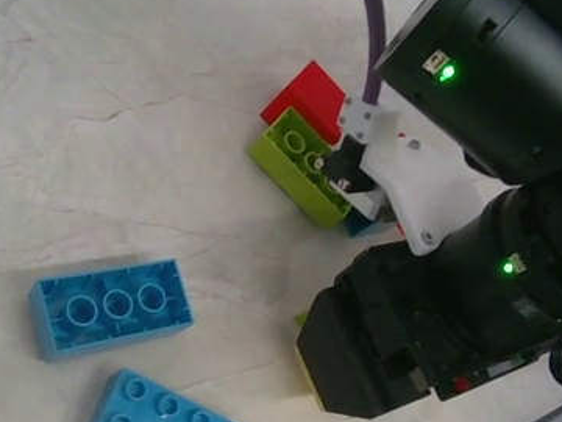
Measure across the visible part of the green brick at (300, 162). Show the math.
Real size ≈ 6.3 cm
Edge pixels: (268, 130), (349, 210)
Size in pixels = √((349 - 268)² + (210 - 130)²) = 114 px
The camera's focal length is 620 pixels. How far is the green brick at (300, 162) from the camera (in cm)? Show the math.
Distance = focal length · real size / size in pixels = 620 · 6.3 / 114 = 34.3 cm
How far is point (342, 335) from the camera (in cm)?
26.8
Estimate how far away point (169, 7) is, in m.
0.351
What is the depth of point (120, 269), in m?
0.264
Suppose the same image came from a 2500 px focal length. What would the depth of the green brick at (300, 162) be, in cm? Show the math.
Distance = focal length · real size / size in pixels = 2500 · 6.3 / 114 = 138.2 cm
